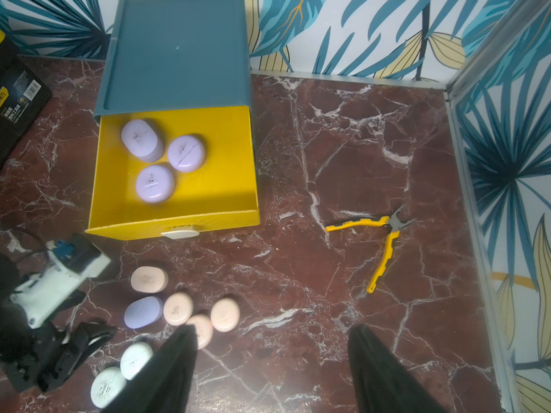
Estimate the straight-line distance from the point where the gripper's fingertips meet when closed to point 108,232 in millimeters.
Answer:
256

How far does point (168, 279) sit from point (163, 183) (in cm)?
20.5

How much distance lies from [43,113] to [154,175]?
494 mm

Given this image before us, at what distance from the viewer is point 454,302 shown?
42.5 centimetres

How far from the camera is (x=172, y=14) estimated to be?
0.329 m

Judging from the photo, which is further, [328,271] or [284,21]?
[284,21]

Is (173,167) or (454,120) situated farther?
(454,120)

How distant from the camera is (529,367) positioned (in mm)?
412

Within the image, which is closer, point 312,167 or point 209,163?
point 209,163

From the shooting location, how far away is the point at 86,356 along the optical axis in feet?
0.982

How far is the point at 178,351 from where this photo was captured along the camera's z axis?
78mm

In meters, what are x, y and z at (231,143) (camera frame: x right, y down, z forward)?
(-0.065, -0.086, 0.339)

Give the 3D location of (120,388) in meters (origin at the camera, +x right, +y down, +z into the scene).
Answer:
(-0.242, 0.264, 0.358)

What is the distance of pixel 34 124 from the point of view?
0.530m

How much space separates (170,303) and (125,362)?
0.101 metres

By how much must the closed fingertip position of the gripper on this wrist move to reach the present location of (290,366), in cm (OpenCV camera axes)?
(2.6, 19.8, 29.4)

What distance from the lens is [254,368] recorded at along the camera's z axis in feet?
1.270

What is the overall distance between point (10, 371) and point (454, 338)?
0.614 meters

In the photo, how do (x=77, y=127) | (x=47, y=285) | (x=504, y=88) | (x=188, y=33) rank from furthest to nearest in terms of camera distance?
(x=77, y=127) → (x=504, y=88) → (x=188, y=33) → (x=47, y=285)

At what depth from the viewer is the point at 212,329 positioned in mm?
392

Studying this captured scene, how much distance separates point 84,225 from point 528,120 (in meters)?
0.870

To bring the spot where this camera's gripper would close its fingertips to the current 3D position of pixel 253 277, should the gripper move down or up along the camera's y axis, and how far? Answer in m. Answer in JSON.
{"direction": "down", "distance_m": 0.074}

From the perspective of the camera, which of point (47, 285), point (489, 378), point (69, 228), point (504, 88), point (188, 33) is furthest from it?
point (504, 88)

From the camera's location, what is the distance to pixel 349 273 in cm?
43.8

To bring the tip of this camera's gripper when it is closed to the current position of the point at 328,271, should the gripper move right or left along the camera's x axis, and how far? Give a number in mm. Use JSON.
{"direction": "right", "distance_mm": 101}

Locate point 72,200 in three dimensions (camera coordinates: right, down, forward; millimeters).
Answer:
(-422, -12, 473)

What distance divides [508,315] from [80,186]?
2.910 ft
